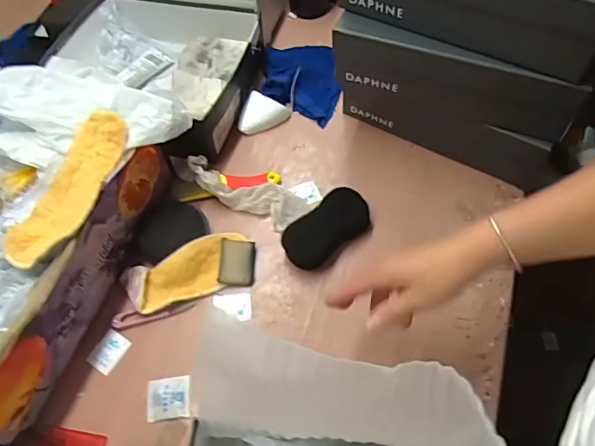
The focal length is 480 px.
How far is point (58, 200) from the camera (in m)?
0.53
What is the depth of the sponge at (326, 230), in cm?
64.0
